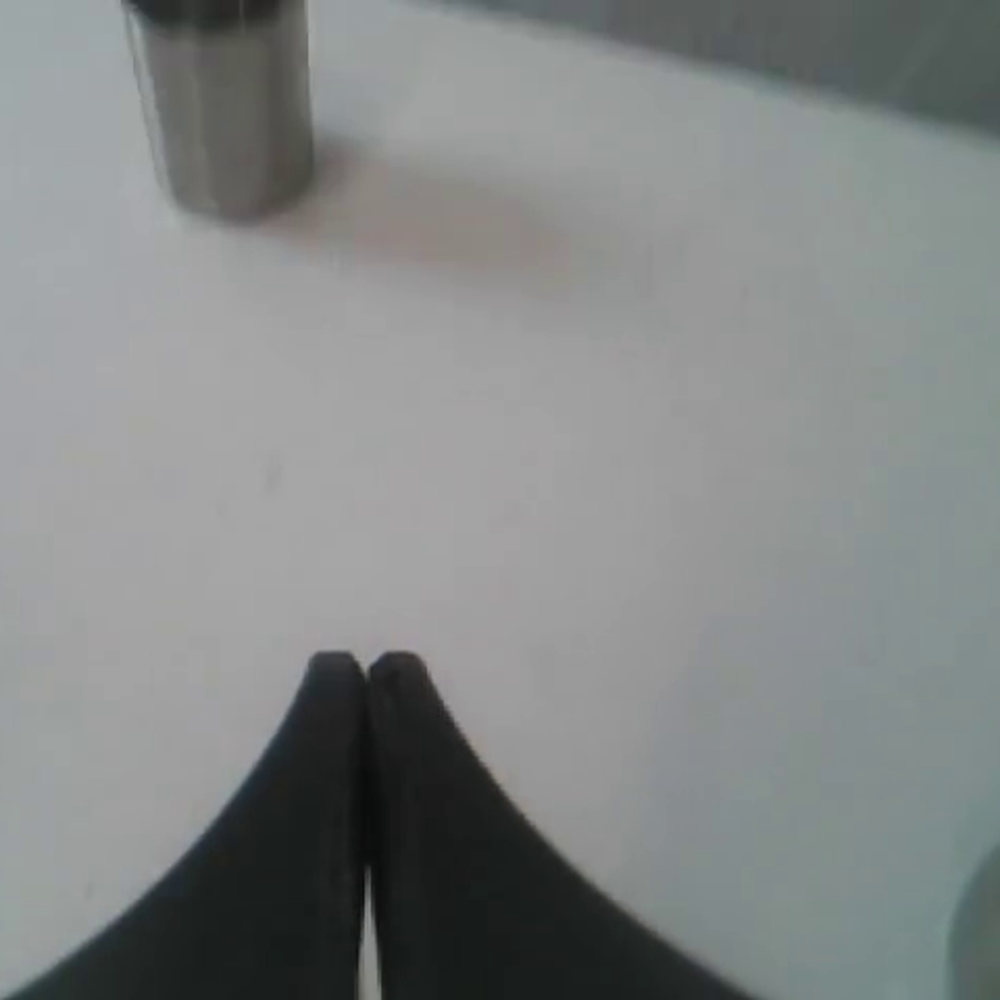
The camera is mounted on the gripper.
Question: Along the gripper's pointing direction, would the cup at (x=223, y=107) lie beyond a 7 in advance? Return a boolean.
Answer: True

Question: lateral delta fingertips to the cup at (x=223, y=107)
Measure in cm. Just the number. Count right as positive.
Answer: -5.0

